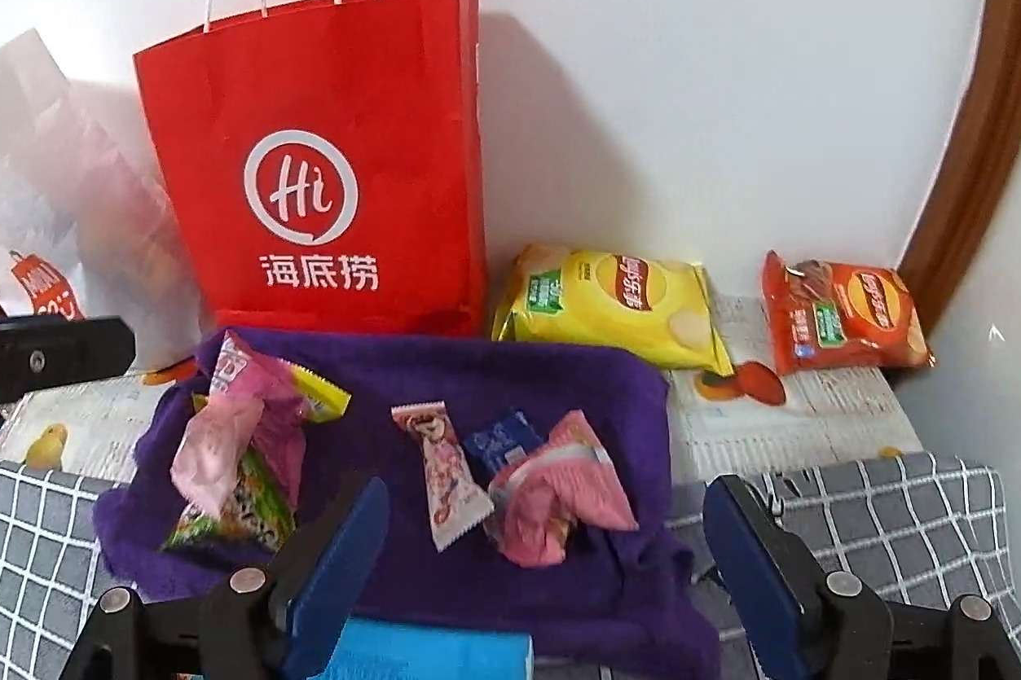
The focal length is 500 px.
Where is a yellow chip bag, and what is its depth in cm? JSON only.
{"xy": [609, 302], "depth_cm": 38.8}
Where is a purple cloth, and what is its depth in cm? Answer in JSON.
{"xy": [536, 381], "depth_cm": 35.5}
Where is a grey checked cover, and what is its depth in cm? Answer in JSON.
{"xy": [862, 527], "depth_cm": 28.4}
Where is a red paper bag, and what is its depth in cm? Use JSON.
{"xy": [324, 160], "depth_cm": 27.0}
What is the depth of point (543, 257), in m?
0.416
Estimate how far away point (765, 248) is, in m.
0.452
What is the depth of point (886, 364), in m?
0.411
